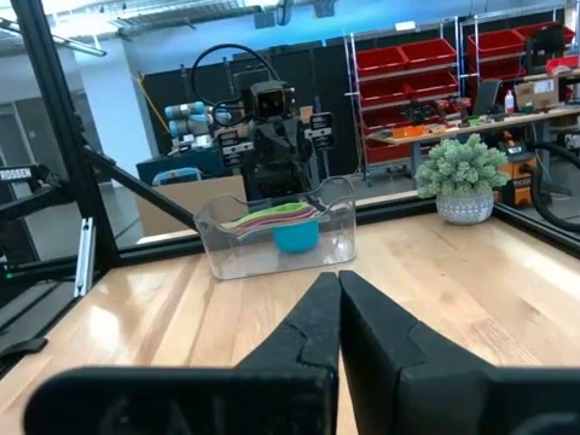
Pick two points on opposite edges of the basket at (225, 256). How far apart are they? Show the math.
Real size ≈ 22.4 cm
Edges: (203, 242), (355, 217)
Apparent size = √((355 - 203)² + (242 - 217)²) = 154 px
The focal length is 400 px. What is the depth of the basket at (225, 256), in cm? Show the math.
Distance = focal length × real size / apparent size = 400 × 22.4 / 154 = 58.2 cm
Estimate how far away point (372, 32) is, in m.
3.703
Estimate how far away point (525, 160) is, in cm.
280.1
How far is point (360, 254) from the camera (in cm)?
62.3
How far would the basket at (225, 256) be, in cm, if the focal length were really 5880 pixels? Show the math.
Distance = focal length × real size / apparent size = 5880 × 22.4 / 154 = 855.3 cm
